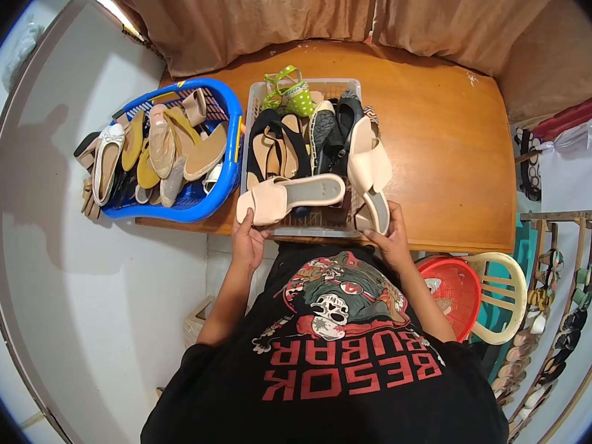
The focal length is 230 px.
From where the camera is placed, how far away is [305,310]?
0.927ft

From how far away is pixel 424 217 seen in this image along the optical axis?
65.9 centimetres

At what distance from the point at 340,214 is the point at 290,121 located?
0.303 metres

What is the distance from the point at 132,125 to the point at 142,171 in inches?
8.46

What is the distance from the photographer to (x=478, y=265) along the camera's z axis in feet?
3.510

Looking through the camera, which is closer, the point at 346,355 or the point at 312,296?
the point at 346,355

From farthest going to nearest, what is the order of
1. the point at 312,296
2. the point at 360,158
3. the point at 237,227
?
the point at 237,227 → the point at 360,158 → the point at 312,296

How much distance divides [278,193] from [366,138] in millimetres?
201

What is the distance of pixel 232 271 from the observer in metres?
0.452

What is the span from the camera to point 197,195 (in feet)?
2.420

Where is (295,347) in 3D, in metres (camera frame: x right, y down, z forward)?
(-0.002, 0.137, 0.222)

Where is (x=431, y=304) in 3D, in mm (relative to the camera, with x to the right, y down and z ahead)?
(271, 167, 379)

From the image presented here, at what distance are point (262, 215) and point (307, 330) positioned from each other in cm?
27.2

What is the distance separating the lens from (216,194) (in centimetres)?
52.1

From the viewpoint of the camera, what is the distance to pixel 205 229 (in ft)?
2.544

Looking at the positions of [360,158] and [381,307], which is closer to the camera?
[381,307]

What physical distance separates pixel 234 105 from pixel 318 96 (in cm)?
23.5

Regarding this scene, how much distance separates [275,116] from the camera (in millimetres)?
558

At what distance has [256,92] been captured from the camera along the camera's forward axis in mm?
580

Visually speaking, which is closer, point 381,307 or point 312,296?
point 381,307

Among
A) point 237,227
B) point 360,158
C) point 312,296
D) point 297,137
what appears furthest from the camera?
point 297,137

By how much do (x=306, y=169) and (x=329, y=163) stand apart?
0.241 ft

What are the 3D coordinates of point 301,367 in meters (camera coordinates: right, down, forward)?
(0.004, 0.145, 0.196)
